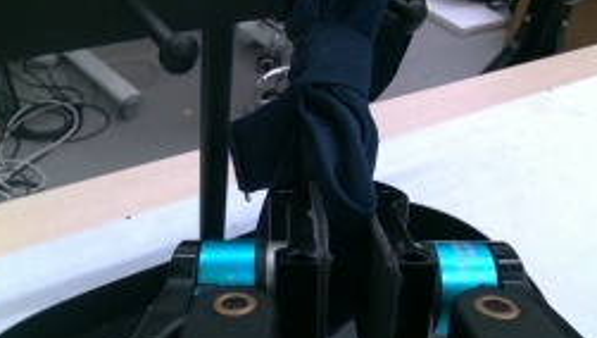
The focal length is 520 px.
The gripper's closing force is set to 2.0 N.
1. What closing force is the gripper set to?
The gripper's closing force is set to 2.0 N.
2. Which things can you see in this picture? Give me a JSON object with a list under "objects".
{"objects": ["dark navy cloth", "black gripper with shiny blue parts", "white surface with a pale wooden edge", "black pole", "cables", "grey floor"]}
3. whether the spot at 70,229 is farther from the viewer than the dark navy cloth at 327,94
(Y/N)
Y.
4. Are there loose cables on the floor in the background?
Yes, there are cables lying on the floor in the background.
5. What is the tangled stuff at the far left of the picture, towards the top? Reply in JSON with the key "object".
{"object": "cables"}
